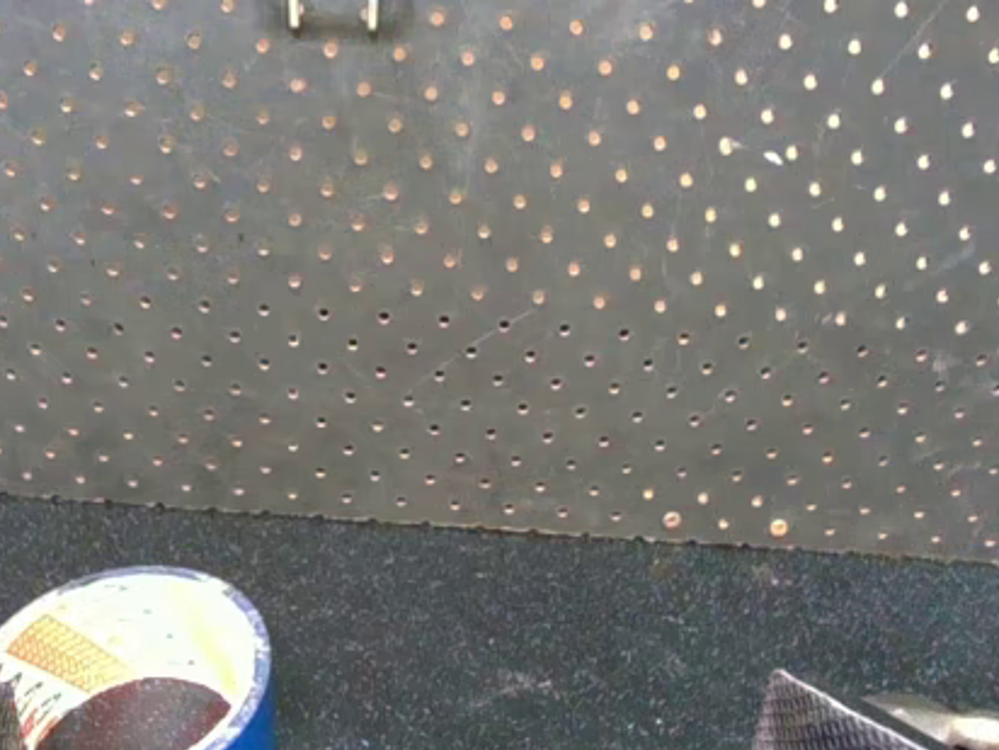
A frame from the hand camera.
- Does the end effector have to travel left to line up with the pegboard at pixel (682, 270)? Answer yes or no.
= No.
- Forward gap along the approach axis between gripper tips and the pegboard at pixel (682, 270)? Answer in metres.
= 0.253
